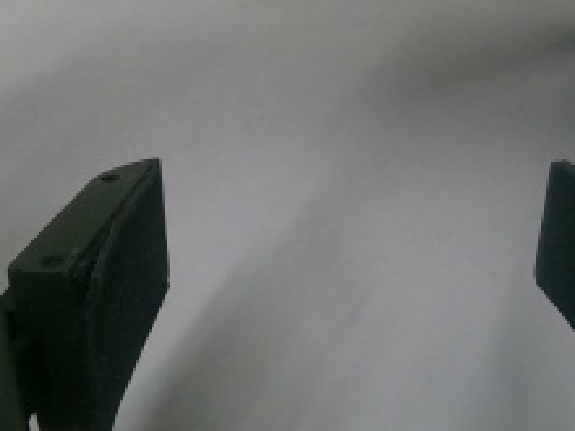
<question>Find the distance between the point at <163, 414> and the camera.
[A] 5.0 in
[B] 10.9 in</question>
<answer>A</answer>
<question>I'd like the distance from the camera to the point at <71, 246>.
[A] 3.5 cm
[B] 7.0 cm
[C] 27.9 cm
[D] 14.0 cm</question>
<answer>B</answer>
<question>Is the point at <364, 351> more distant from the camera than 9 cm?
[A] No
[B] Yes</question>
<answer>B</answer>
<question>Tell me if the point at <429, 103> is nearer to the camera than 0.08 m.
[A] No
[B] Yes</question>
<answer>A</answer>
